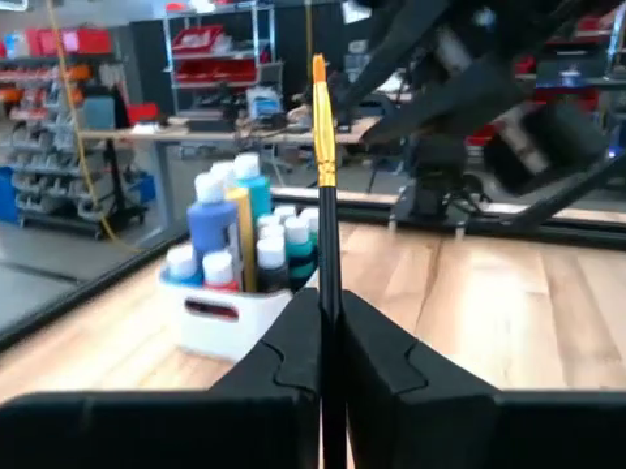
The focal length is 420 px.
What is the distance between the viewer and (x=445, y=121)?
23.9cm

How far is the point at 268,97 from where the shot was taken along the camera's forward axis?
96.41 inches

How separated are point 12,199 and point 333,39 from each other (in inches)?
126.90

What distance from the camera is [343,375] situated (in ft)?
0.285

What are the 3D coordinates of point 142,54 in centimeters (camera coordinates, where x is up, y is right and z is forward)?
(213.6, -201.5, 487.7)

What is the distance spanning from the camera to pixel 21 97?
9.196ft

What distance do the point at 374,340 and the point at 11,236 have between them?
12.155ft

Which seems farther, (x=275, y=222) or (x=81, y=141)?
(x=81, y=141)

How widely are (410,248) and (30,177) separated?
10.668ft

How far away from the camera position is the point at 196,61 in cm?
462.1

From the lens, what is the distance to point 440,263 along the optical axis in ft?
1.972

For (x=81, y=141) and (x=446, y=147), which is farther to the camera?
(x=81, y=141)

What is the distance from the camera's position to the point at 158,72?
4.851 m

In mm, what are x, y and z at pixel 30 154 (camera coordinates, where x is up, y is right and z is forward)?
(574, -2021, 2893)

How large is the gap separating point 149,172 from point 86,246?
877 mm

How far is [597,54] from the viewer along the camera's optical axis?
3.437 m

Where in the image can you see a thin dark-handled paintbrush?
(322, 170)

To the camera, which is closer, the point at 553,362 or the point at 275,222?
the point at 553,362
